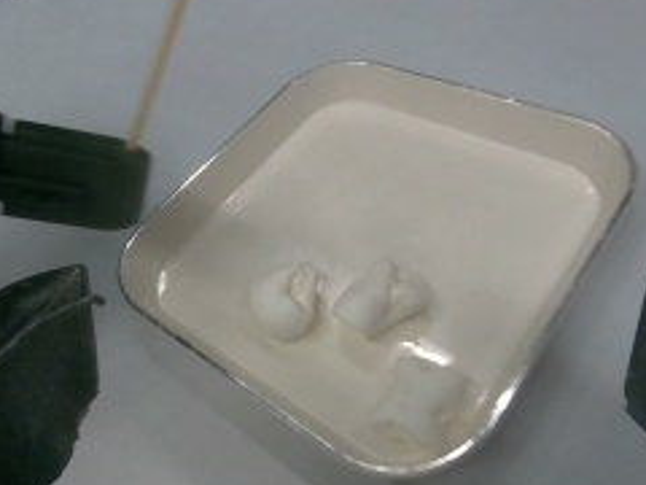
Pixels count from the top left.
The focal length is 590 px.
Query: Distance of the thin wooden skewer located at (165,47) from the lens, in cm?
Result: 35.0 centimetres
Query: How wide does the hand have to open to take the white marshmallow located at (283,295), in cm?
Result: 2.2 centimetres
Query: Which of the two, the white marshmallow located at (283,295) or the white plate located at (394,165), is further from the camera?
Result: The white plate
